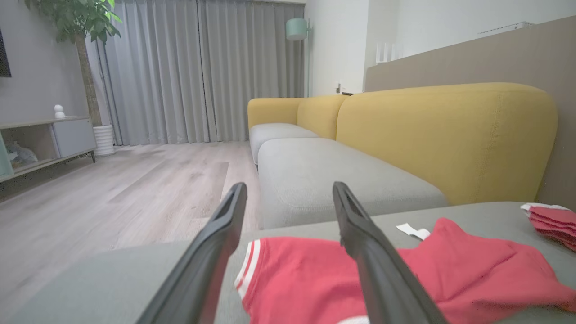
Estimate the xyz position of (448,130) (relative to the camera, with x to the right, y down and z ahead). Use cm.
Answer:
(56.0, -14.6, 75.4)

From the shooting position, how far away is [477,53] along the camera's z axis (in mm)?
931

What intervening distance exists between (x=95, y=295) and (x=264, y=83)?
3601mm

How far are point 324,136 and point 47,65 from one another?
9.529 feet

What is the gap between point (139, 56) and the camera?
10.013 ft

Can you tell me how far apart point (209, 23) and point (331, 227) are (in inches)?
146.73

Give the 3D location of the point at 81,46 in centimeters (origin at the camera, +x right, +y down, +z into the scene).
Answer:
(-232.8, -141.9, 233.5)

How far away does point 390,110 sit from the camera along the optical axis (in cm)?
105.9

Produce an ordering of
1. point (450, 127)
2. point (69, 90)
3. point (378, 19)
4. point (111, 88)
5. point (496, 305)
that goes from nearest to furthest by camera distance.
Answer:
point (496, 305) → point (450, 127) → point (378, 19) → point (69, 90) → point (111, 88)

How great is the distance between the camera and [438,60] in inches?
44.77

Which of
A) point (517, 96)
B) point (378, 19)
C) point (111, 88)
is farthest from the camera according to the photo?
point (111, 88)

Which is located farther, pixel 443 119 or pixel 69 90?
pixel 69 90

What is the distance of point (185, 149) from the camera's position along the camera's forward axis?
9.914 feet

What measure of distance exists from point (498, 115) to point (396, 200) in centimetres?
39.6

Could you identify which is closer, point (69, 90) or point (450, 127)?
point (450, 127)

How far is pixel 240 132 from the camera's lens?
143.19 inches

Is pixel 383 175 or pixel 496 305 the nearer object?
pixel 496 305

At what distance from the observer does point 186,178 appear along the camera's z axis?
1862 mm

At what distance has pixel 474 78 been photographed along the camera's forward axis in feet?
3.139

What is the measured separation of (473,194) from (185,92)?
11.896 feet

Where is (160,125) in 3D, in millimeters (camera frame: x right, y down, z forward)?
(-1969, -722, 3356)

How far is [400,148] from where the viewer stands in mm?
995

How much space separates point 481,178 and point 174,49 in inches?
149.09
